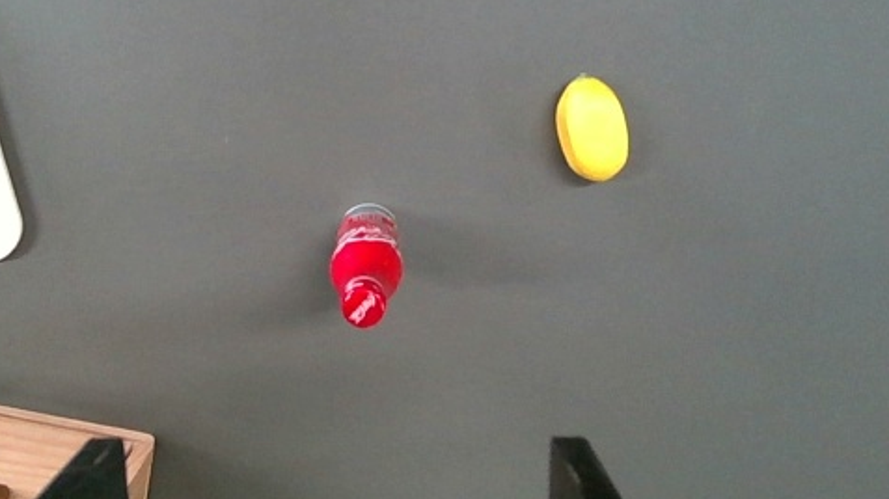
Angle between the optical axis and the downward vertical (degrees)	16°
